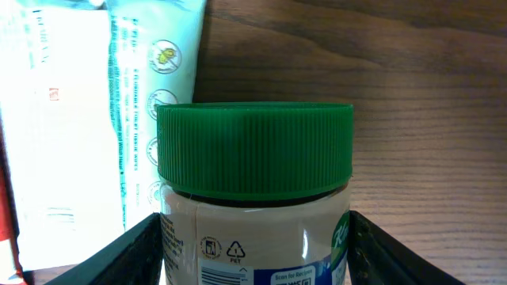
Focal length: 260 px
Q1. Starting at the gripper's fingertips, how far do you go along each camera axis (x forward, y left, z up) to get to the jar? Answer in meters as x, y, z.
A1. (-0.032, -0.001, 0.031)

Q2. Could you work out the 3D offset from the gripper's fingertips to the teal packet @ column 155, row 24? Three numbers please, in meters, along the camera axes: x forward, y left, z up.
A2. (0.003, 0.036, 0.079)

